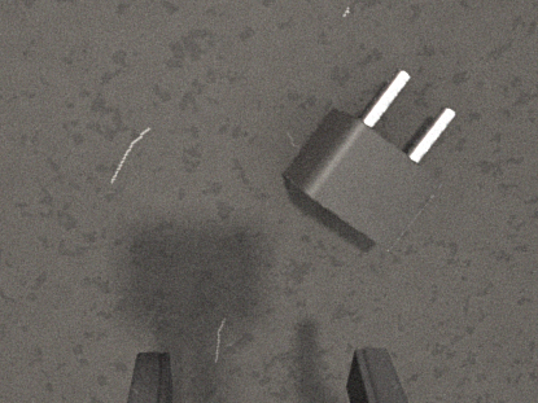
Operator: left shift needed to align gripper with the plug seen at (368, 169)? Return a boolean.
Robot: false
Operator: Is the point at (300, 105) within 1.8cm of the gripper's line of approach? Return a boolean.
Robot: false
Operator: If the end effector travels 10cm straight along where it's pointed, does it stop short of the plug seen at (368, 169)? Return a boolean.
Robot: false
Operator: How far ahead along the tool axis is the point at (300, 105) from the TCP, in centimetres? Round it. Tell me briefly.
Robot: The remaining forward travel before the fingers are even with the point at (300, 105) is 7cm.
